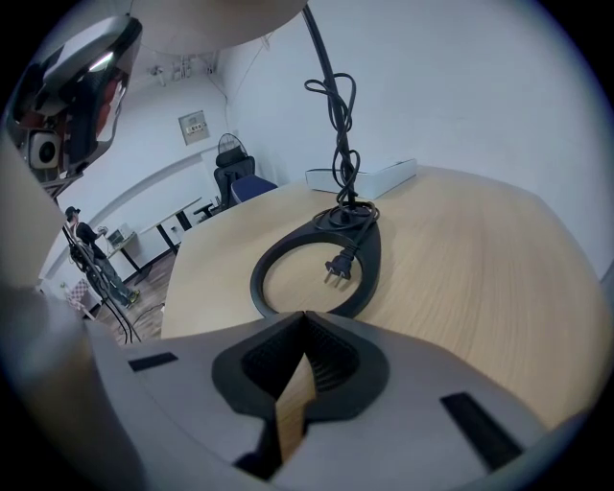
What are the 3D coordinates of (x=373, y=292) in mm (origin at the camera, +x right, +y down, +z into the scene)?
(61, 49, 127)

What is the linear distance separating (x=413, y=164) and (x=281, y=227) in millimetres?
488

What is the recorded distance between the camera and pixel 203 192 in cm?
221.9

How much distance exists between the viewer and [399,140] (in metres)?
0.590

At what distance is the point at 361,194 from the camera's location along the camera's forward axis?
323 mm

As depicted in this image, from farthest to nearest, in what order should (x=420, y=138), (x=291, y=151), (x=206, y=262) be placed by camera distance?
(x=291, y=151) → (x=420, y=138) → (x=206, y=262)

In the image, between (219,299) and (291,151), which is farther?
(291,151)

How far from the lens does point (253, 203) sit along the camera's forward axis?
0.505 metres

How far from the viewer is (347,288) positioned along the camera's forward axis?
0.142 m

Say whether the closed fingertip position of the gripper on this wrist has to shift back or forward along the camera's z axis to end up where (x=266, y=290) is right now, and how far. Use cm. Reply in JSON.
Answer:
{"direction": "forward", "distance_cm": 5.5}

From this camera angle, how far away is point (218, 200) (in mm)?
2415

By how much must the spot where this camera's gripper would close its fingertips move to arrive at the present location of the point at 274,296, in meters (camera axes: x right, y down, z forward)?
(-0.030, 0.009, 0.044)

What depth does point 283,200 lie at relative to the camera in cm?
44.1

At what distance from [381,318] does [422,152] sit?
81.8cm

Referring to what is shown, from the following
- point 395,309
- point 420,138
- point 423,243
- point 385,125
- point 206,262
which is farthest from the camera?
point 385,125

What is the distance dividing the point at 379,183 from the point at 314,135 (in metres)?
1.005

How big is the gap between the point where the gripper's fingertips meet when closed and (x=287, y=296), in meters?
0.045

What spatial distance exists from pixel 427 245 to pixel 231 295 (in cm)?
26.2

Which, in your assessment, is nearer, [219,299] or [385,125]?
[219,299]

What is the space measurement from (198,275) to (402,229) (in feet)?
1.134

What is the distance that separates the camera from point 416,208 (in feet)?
0.786

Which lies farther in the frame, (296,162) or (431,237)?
(296,162)

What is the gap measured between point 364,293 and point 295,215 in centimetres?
24.4

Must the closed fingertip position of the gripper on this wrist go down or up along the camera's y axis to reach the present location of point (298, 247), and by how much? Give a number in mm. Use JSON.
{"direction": "up", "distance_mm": 42}

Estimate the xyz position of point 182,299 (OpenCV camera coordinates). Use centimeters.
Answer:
(-19.3, 9.1, 17.1)

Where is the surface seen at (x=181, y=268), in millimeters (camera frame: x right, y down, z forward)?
(-265, 59, 243)

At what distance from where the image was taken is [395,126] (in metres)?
0.559
